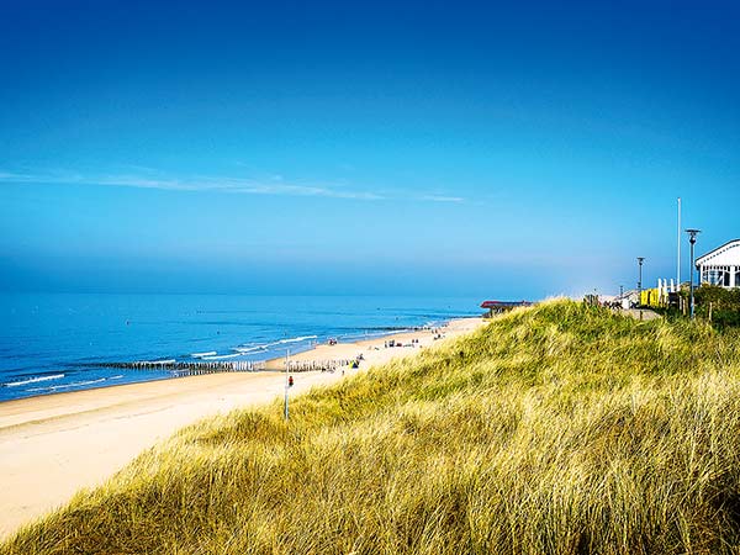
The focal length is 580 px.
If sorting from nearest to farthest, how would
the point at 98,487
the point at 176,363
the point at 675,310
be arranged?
the point at 98,487 → the point at 675,310 → the point at 176,363

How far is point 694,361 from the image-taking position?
9.41 metres

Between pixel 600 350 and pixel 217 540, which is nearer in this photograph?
pixel 217 540

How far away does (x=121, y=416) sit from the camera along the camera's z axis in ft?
62.2

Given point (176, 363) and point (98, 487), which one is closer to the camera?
point (98, 487)

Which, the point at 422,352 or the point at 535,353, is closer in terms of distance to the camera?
the point at 535,353

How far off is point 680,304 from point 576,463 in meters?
21.6

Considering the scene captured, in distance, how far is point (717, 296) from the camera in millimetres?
22750

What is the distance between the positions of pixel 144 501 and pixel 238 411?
561 cm

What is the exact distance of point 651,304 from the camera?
2964 centimetres

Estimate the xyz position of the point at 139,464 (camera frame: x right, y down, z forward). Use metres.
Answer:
(-2.52, 2.05, 6.34)

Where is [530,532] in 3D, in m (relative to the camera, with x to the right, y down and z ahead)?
(0.92, 1.46, 3.32)

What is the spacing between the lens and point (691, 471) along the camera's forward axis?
3.73m

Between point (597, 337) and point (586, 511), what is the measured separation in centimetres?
1061

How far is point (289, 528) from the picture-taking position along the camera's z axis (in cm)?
370

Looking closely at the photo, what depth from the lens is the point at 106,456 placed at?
11.9 metres

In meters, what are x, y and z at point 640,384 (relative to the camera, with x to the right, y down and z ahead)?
(3.55, 1.40, 7.59)

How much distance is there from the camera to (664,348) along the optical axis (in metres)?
11.0

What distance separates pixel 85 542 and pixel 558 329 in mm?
12457

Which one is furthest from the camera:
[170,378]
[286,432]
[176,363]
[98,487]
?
[176,363]

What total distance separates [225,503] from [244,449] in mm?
1694

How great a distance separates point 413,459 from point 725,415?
2.70m

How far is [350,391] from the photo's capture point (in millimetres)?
11281
